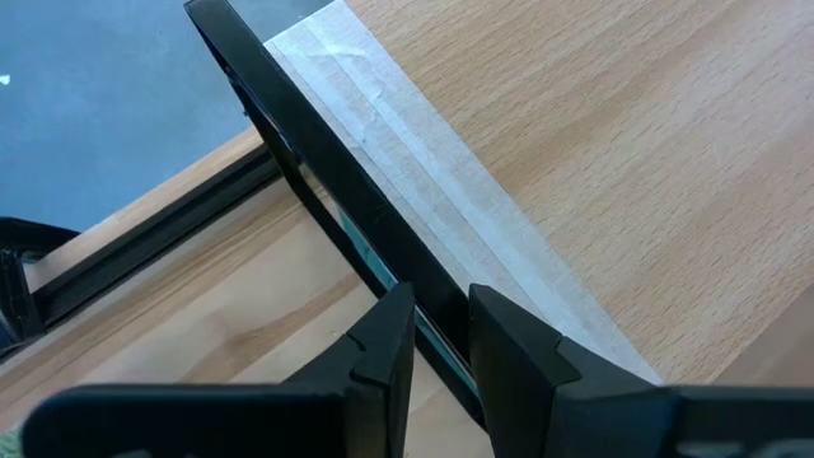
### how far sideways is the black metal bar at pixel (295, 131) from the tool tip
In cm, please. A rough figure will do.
left 4

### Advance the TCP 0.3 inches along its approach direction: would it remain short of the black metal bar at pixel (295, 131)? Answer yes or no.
yes

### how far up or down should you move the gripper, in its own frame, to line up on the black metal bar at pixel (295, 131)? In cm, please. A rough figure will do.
up 4

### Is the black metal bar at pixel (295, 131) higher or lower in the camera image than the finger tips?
higher

